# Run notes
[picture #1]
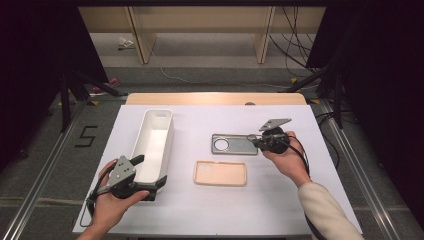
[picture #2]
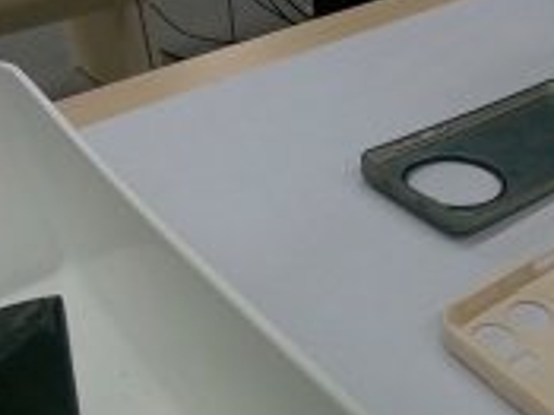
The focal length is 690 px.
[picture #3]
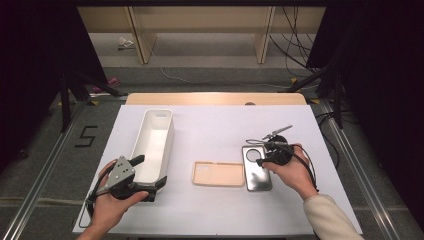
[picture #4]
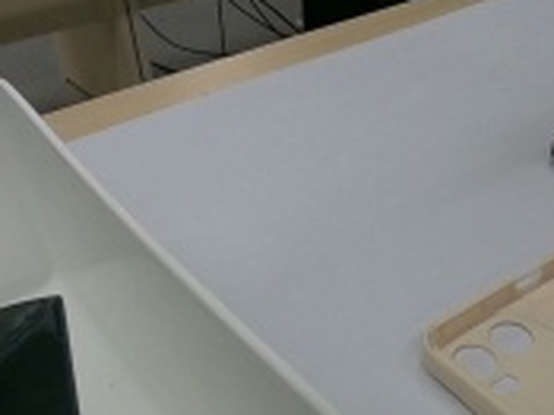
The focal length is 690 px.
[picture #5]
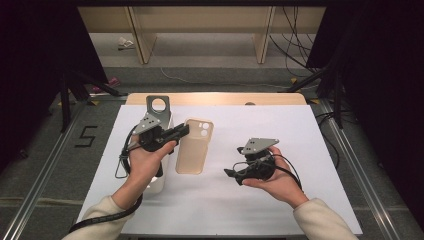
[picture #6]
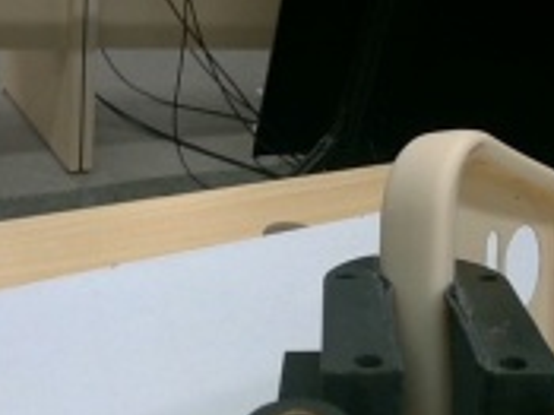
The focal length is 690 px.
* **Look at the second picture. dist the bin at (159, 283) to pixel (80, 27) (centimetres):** 200.2
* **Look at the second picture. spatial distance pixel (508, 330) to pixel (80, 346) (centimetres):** 16.9
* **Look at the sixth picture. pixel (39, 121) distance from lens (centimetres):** 193.7
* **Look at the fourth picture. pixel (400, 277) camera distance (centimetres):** 30.6
